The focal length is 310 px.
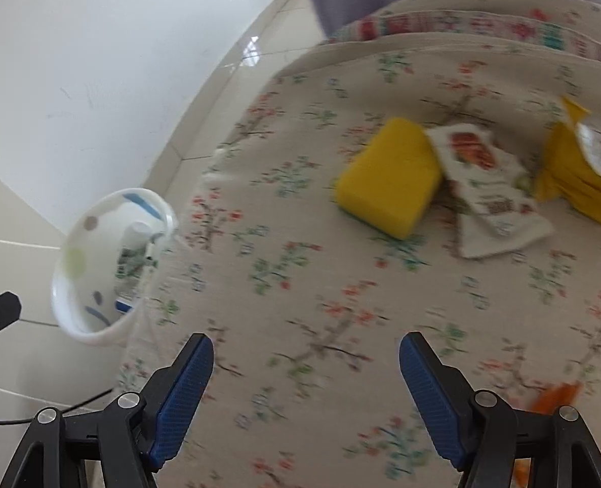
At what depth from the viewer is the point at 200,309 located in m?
0.218

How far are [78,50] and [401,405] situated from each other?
2.557 ft

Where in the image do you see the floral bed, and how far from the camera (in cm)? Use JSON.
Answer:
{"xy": [306, 306], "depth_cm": 20.3}

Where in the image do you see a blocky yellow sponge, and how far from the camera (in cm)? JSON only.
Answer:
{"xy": [389, 176], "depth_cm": 19.9}

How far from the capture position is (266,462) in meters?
0.157

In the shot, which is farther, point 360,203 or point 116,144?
point 116,144

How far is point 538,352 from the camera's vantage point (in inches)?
5.86

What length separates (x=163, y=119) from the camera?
0.749 meters

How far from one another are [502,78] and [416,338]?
0.195m

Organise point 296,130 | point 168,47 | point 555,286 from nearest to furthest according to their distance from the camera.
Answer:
point 555,286 → point 296,130 → point 168,47

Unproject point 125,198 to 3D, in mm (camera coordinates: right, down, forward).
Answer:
(-214, -58, 337)

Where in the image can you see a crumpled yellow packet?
(594, 184)

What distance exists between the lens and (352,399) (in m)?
0.167

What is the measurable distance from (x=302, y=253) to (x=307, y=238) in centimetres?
1.3

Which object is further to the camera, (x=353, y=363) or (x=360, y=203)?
(x=360, y=203)

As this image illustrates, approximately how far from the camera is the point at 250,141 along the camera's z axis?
0.287 metres

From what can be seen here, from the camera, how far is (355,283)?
20.3 centimetres

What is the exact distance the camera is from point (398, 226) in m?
0.191

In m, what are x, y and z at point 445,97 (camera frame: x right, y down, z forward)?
(0.108, -0.111, 0.198)

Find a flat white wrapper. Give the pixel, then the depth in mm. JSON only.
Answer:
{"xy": [488, 184], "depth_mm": 191}

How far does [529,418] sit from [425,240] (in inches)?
6.19
